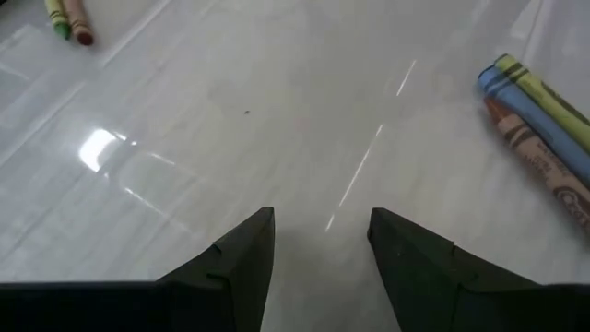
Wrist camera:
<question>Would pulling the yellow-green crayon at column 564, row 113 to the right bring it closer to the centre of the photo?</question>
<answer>no</answer>
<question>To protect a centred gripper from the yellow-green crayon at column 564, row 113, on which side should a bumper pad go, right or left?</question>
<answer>right</answer>
